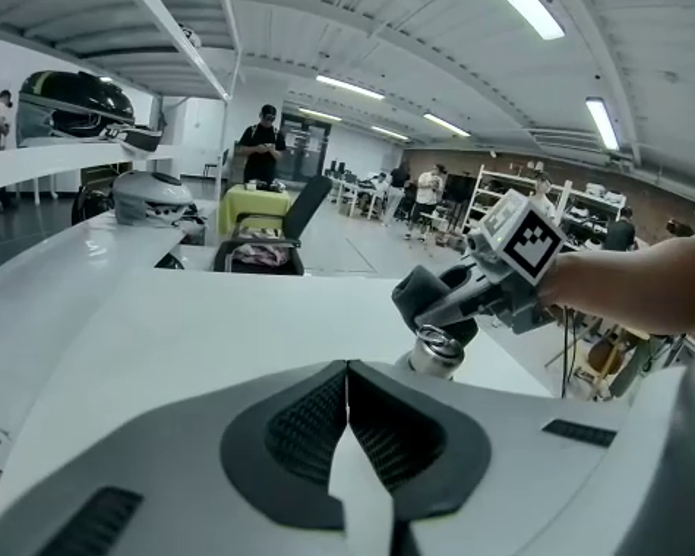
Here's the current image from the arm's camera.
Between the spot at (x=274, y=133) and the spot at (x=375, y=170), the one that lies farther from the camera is the spot at (x=375, y=170).
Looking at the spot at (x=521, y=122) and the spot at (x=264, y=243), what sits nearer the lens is the spot at (x=264, y=243).
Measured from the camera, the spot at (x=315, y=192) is 1.16 meters away.
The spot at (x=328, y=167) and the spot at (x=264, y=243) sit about 4.69 meters from each other.
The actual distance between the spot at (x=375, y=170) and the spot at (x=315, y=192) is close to 4.58 meters.
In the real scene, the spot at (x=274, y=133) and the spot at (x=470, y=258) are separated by 2.76 meters, point to point.
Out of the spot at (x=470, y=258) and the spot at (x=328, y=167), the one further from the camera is the spot at (x=328, y=167).
